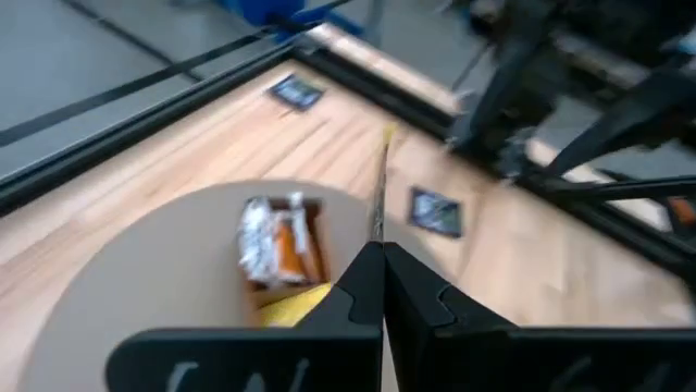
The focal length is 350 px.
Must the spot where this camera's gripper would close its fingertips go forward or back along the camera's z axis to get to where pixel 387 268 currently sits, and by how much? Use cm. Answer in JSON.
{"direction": "back", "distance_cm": 2.4}

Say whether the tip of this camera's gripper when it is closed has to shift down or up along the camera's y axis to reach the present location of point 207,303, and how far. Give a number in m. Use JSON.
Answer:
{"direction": "down", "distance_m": 0.071}

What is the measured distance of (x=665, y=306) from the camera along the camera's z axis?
48.2 cm

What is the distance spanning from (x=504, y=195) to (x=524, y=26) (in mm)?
361

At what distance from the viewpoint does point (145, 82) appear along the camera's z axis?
5.625 feet

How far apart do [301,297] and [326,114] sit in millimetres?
325

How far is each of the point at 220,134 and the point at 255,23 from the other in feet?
7.160

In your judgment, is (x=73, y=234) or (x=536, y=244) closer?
(x=73, y=234)

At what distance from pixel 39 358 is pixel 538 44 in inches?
15.57

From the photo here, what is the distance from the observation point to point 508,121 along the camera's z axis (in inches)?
20.33

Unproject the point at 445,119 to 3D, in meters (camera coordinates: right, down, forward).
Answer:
(0.160, -0.135, 0.594)

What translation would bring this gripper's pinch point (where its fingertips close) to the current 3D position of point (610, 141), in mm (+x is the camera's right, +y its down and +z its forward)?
(131, -51, 79)

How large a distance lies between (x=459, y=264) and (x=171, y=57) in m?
2.034

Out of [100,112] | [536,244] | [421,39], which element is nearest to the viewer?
[536,244]

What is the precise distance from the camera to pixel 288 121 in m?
0.496

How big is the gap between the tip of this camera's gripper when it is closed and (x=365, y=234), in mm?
293

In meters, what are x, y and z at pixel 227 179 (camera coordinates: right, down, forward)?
(-0.139, -0.023, 0.398)

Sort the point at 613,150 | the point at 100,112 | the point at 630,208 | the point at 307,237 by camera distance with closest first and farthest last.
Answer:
the point at 613,150 < the point at 307,237 < the point at 630,208 < the point at 100,112

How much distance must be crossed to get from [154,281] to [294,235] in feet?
0.416

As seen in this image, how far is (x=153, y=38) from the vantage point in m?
1.961

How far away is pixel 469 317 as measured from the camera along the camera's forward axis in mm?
61

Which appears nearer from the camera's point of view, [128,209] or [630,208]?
[128,209]

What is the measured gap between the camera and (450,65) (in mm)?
2864

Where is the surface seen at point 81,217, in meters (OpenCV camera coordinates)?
(-0.248, 0.017, 0.320)

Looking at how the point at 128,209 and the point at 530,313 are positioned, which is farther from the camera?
the point at 530,313

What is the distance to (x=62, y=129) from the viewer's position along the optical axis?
140.4 centimetres

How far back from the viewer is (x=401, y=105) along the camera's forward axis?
0.586m
